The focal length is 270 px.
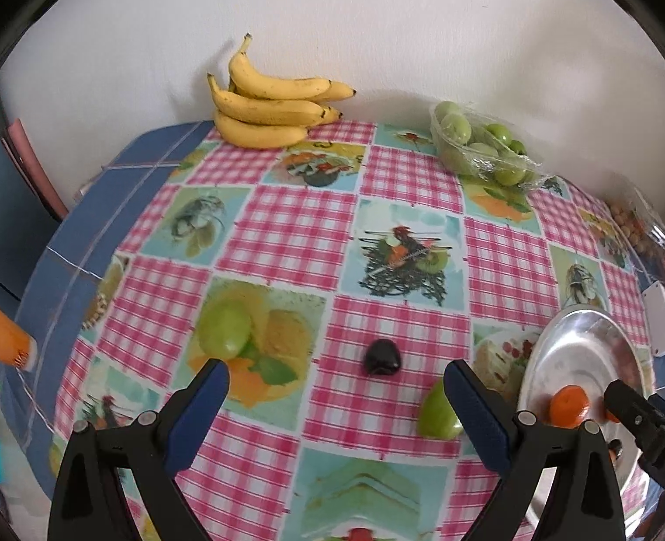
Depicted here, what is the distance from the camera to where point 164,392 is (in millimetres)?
180

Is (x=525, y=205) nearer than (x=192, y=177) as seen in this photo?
Yes

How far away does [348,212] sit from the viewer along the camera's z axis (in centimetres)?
27.9

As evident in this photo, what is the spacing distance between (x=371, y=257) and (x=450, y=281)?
78mm

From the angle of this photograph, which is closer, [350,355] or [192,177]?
[350,355]

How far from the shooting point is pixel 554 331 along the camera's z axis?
171 mm

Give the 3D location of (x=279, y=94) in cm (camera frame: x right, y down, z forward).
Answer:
(-7.3, -24.7, 31.3)

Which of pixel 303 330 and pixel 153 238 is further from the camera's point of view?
pixel 153 238

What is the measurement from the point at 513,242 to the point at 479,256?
0.059m

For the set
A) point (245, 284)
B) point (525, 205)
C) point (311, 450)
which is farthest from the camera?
point (525, 205)

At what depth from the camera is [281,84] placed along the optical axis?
308mm

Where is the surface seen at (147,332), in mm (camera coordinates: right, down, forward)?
(-180, 57, 211)

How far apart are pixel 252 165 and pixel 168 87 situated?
34.4cm

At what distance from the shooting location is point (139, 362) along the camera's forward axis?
194 millimetres

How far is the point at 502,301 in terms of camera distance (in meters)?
0.219

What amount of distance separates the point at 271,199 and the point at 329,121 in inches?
7.57

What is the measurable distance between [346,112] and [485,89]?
0.773ft

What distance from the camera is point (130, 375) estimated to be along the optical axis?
0.186 m

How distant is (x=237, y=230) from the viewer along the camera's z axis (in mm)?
273

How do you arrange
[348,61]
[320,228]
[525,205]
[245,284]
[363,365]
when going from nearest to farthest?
1. [363,365]
2. [245,284]
3. [320,228]
4. [525,205]
5. [348,61]

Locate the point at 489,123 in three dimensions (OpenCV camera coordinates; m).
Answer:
(0.223, -0.215, 0.296)

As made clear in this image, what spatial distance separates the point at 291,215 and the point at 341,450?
8.90 inches

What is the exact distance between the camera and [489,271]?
9.31 inches
